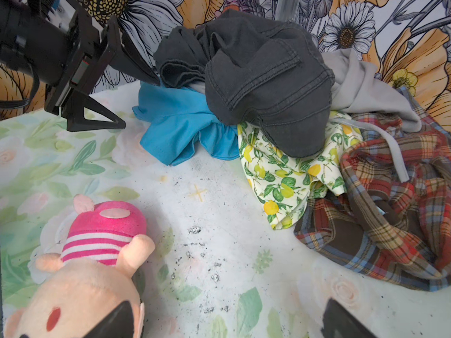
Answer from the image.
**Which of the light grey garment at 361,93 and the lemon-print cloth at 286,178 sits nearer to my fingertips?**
lemon-print cloth

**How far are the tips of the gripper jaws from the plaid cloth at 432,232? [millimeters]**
285

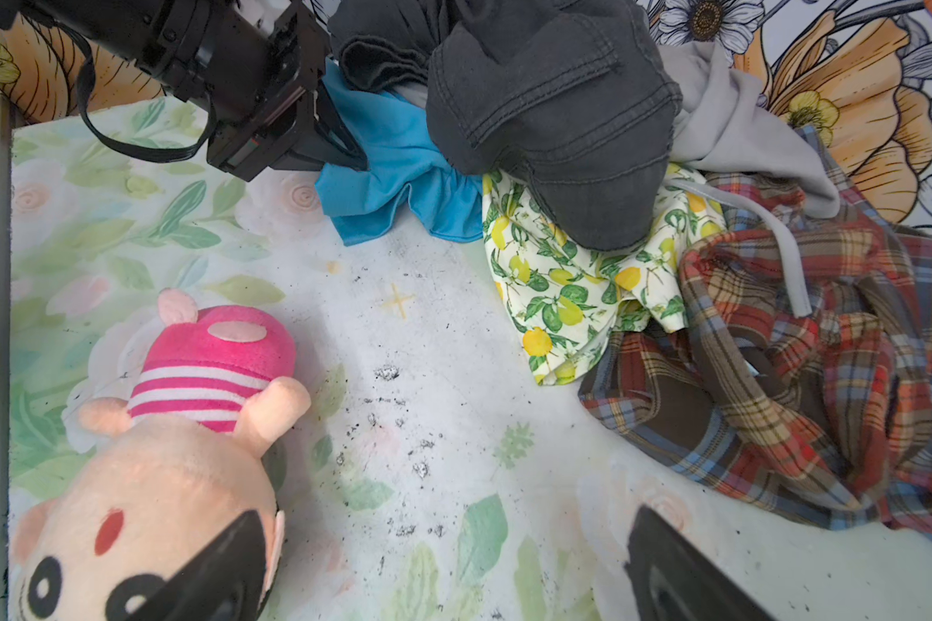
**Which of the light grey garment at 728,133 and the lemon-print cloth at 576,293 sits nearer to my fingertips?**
lemon-print cloth

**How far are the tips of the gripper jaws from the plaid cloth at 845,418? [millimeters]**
287

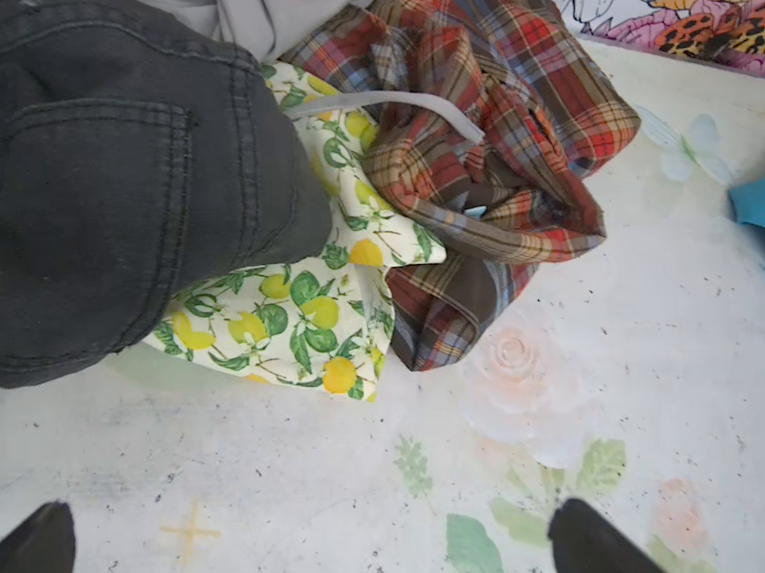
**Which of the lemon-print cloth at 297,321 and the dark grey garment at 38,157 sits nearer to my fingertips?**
dark grey garment

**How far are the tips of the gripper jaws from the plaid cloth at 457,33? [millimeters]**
285

